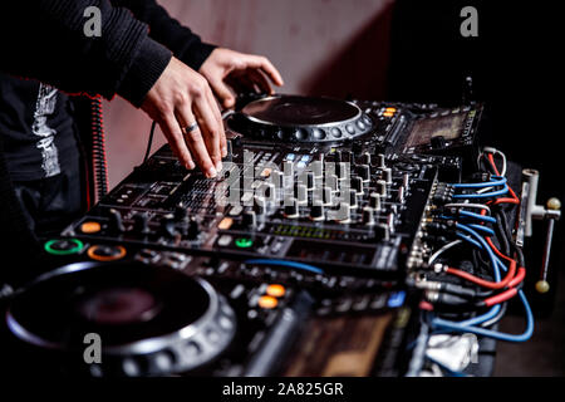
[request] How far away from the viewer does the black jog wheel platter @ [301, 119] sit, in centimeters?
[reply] 130 centimeters
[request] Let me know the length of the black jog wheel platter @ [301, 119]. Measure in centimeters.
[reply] 20 centimeters
